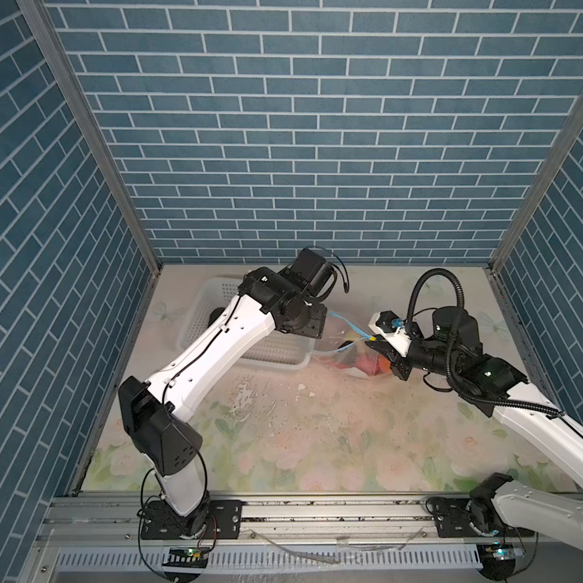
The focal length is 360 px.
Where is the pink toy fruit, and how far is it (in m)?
(369, 362), 0.791 m
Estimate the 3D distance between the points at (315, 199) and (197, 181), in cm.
34.2
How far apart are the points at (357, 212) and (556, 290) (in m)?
0.594
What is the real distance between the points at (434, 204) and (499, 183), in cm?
18.4
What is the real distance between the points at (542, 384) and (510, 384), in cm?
61.4
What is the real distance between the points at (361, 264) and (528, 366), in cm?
59.4
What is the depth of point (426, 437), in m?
0.871
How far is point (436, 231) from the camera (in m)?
1.172
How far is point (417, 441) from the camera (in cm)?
86.1
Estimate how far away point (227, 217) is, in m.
1.111
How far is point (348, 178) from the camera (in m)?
1.021
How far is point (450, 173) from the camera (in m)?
1.008
